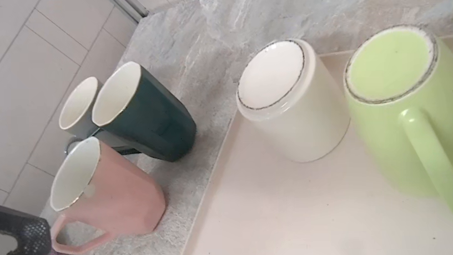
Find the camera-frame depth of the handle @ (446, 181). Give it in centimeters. about 22.1 centimeters
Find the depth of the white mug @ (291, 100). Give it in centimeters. about 30.8 centimeters
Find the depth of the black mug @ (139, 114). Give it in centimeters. about 42.4 centimeters
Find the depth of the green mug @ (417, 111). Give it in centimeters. about 21.7 centimeters
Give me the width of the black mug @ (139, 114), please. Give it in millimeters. about 79 millimeters
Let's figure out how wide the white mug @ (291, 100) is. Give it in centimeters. about 7.9 centimeters
